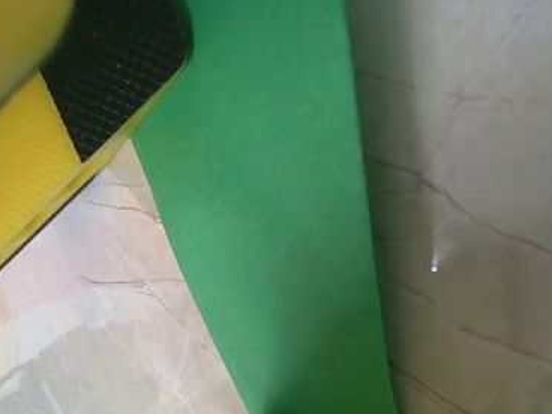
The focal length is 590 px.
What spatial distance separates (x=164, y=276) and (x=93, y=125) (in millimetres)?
34

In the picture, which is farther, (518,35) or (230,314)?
(230,314)

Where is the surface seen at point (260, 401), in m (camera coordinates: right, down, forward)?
(-0.002, 0.030, 0.090)

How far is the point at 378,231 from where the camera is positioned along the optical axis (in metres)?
0.067

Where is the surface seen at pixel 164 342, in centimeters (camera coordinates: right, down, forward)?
(-2.1, 2.6, 11.1)

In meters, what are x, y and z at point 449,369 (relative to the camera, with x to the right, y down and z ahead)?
(0.019, 0.018, 0.065)

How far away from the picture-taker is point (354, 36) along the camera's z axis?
6.2cm

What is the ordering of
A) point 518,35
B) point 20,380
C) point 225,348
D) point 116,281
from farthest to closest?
point 20,380 > point 116,281 > point 225,348 > point 518,35

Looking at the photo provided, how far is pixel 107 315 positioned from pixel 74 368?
0.034 m

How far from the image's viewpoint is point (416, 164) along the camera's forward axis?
61 mm

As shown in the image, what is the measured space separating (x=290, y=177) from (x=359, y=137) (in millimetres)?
11

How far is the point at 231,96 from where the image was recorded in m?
0.075

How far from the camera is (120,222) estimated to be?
0.359ft

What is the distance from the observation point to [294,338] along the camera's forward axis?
0.080 meters

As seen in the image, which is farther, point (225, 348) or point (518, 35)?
point (225, 348)

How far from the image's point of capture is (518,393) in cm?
6.0

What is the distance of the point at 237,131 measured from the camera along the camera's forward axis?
0.076 metres

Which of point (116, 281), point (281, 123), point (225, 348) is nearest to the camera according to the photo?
point (281, 123)

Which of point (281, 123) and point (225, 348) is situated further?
point (225, 348)

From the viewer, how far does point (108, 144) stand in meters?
0.083

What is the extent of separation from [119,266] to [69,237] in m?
0.020

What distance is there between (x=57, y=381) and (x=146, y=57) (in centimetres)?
11.8

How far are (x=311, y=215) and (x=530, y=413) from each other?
0.105 ft
